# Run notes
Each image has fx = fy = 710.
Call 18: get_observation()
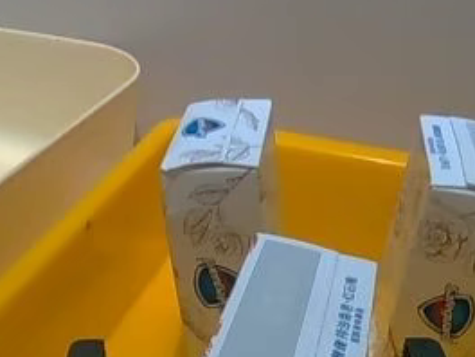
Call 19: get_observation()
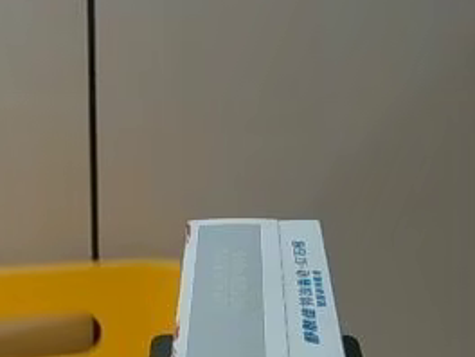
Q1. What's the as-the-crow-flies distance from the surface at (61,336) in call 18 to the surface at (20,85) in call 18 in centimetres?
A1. ~23.1 centimetres.

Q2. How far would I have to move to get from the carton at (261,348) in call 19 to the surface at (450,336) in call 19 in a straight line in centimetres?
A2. ~38.7 centimetres.

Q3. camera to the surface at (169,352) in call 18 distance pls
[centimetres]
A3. ~29.9 centimetres.

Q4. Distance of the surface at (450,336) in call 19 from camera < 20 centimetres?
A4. No.

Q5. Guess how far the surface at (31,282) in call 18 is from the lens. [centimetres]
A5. ~23.4 centimetres.

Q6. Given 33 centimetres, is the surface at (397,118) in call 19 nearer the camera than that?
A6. No.

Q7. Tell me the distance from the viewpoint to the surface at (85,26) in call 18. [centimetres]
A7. ~42.9 centimetres.

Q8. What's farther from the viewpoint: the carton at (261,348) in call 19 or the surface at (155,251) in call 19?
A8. The surface at (155,251) in call 19.

